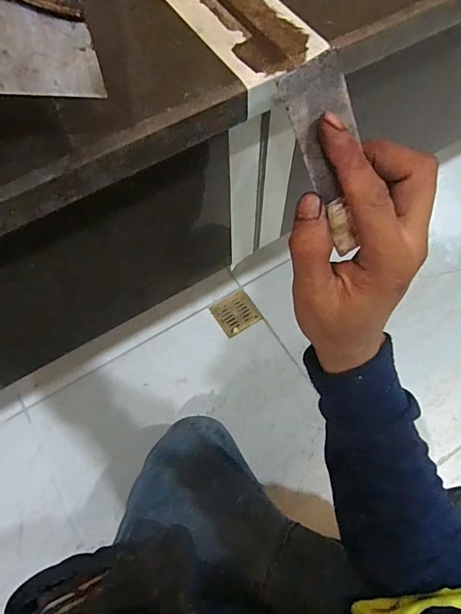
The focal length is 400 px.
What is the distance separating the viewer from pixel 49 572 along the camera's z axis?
0.429 metres

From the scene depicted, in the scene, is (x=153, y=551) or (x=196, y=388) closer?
(x=153, y=551)

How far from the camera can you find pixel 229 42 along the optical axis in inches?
8.67

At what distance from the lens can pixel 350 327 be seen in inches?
9.57

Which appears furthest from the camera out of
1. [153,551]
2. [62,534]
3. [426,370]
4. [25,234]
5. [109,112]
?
[426,370]

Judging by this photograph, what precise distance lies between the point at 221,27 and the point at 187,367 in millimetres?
824

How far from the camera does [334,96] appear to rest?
21.3 centimetres

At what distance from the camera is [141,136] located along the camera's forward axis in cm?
19.5

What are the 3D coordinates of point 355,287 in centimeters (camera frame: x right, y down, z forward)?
(7.3, -1.1, 23.4)

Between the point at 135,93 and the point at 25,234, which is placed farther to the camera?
the point at 25,234

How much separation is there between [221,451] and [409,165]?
0.541 metres

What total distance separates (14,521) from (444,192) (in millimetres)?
1358

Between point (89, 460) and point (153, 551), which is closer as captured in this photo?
point (153, 551)

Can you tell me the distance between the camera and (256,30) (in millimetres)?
224

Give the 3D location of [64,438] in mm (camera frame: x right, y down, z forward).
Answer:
(-379, 300, 914)

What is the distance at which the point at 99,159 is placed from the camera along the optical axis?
19.2 cm

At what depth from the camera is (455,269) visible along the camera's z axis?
1.065 meters

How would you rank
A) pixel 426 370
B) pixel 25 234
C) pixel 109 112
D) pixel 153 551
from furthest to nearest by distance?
pixel 426 370 → pixel 153 551 → pixel 25 234 → pixel 109 112

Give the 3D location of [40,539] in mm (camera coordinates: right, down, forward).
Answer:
(-394, 485, 830)

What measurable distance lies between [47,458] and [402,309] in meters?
0.912

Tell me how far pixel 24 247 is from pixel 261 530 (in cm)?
45.6

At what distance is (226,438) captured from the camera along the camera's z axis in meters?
0.686

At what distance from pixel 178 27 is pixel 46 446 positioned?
91.4 cm
